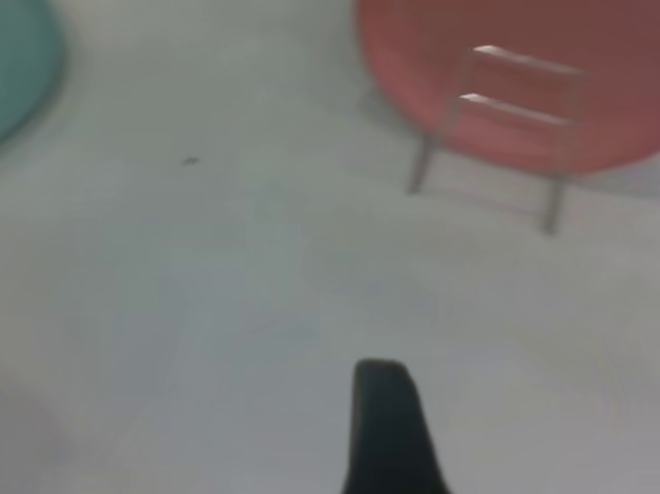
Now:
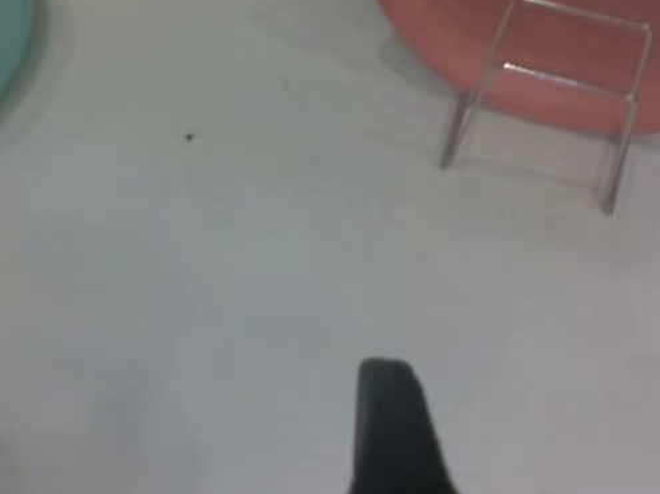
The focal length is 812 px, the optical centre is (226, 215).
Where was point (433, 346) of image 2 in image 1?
[400, 341]
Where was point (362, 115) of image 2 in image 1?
[342, 150]
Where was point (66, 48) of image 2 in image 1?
[82, 84]
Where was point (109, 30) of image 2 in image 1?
[121, 70]
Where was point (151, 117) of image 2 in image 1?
[157, 144]
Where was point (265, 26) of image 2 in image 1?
[259, 74]
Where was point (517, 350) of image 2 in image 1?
[473, 346]
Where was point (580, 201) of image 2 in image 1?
[526, 226]
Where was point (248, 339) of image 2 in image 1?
[238, 333]
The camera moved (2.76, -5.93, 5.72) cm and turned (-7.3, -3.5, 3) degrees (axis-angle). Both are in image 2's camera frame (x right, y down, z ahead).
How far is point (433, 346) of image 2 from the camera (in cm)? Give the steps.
In image 1: (400, 341)
Lens distortion: small
Without the rotation = (400, 341) rotated by (7.3, 3.5, -3) degrees = (454, 227)
Parallax in y = 227 - 346 = -119 px
Pixels from centre = 227 - 215 = 12 px
Depth = (focal length · move down - pixels from centre · move ahead) / parallax = (812 · (-5.93) - 12 · 5.72) / (-119) = (-4815.16 - 68.64) / (-119) = -4883.8 / (-119) = 41.0 cm
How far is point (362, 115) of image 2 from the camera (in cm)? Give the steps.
In image 1: (342, 150)
Lens distortion: small
Without the rotation = (342, 150) rotated by (7.3, 3.5, -3) degrees = (389, 35)
Parallax in y = 35 - 115 = -80 px
Pixels from centre = 35 - 215 = -180 px
Depth = (focal length · move down - pixels from centre · move ahead) / parallax = (812 · (-5.93) - (-180) · 5.72) / (-80) = (-4815.16 - (-1029.6)) / (-80) = -3785.56 / (-80) = 47.3 cm
